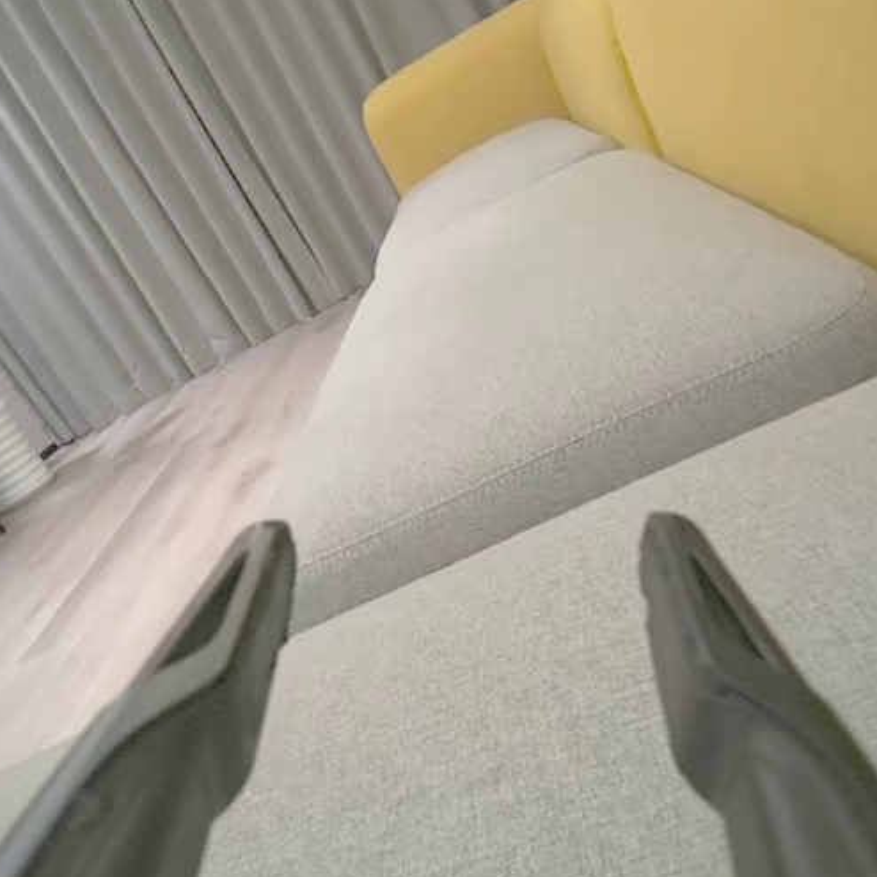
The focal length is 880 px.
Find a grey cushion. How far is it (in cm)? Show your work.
Location: (608, 322)
Edge pixels: (289, 462), (804, 234)
Apparent size = sqrt((804 - 289)**2 + (462 - 234)**2) = 563 px
Physical size ~ 49.4 cm
Depth = focal length * physical size / apparent size = 880 * 49.4 / 563 = 77.2 cm
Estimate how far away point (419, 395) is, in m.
0.770
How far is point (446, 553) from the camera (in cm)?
64.3
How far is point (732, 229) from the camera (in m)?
0.792
